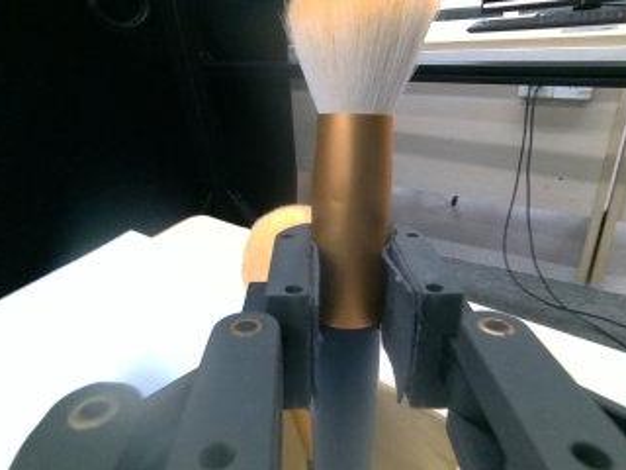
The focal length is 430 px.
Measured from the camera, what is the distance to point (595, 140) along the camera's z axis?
1.121 m

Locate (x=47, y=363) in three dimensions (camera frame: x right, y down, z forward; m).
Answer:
(-0.225, 0.109, 0.356)

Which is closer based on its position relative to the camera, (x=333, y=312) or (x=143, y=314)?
(x=333, y=312)

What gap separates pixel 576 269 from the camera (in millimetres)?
1372

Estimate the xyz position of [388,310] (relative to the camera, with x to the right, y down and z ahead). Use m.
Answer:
(0.016, 0.016, 0.089)

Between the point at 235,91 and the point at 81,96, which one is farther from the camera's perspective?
the point at 235,91

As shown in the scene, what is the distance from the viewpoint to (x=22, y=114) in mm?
1017

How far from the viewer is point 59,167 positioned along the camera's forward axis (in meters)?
1.104

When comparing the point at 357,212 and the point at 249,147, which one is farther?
the point at 249,147

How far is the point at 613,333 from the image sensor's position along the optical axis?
1.158 metres

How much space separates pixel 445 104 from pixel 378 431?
4.199 ft

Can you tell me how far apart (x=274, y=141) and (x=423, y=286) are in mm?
1269

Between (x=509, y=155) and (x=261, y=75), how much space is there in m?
0.759

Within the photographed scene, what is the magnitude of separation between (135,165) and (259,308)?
1.346m

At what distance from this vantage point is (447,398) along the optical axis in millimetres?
77

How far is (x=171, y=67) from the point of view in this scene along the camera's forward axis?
1.350 meters

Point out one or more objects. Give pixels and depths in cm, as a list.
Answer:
- makeup brush (349, 243): 8.6 cm

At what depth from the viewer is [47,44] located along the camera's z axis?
104.6 cm
